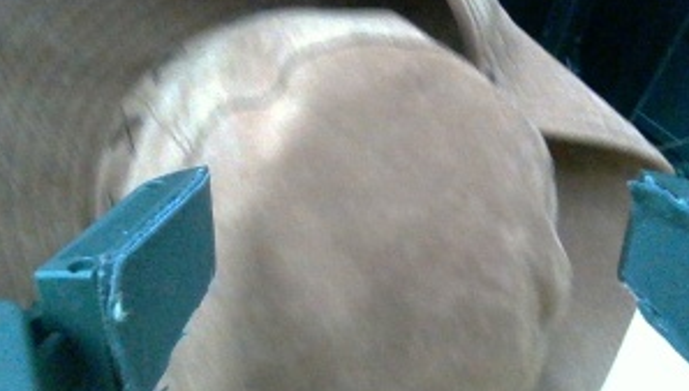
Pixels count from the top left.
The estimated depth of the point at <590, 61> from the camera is 142.0 centimetres.
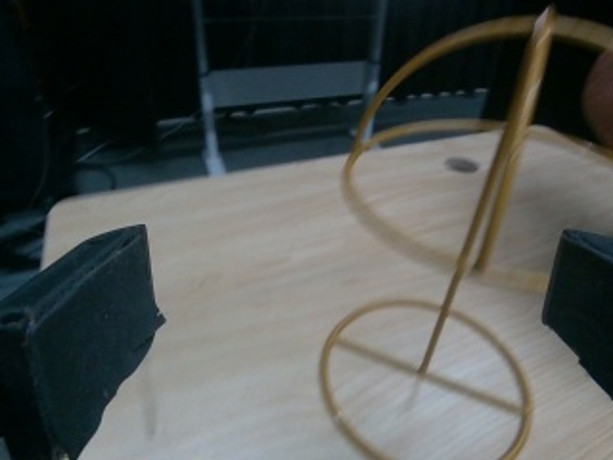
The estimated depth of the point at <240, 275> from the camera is 41.3 centimetres.
